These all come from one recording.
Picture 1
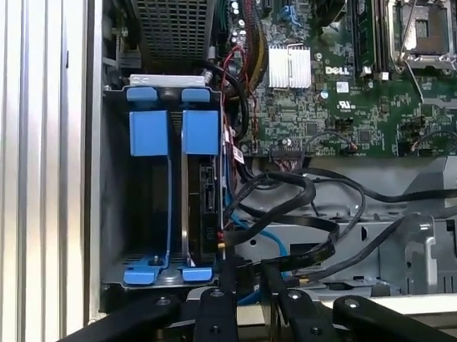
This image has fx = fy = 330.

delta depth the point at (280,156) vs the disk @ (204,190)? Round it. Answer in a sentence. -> I'd say 14 centimetres.
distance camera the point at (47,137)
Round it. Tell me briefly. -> Close to 34 centimetres.
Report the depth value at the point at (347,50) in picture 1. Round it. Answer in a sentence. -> Its depth is about 36 centimetres.
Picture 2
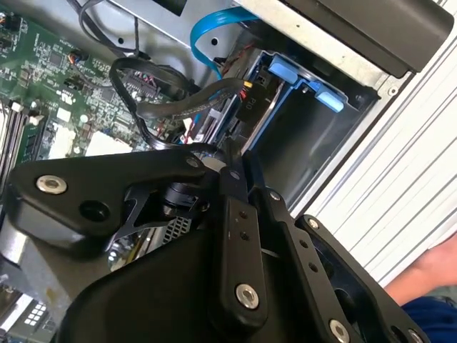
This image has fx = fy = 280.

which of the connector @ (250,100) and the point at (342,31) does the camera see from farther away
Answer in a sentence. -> My answer is the connector @ (250,100).
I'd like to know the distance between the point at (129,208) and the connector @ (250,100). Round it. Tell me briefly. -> Around 10 centimetres.
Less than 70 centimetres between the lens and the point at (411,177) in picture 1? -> Yep.
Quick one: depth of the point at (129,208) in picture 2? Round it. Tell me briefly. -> Somewhere near 9 centimetres.
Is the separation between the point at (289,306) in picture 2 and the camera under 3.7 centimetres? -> Nope.
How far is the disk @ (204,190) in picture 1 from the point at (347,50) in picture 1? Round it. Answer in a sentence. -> It comes to 26 centimetres.
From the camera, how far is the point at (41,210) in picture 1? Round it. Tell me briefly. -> Depth: 33 centimetres.
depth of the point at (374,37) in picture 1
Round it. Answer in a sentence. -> The camera is 34 centimetres from the point at (374,37) in picture 1.
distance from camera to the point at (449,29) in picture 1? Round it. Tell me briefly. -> About 38 centimetres.
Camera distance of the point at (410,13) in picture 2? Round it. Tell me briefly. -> About 13 centimetres from the camera.
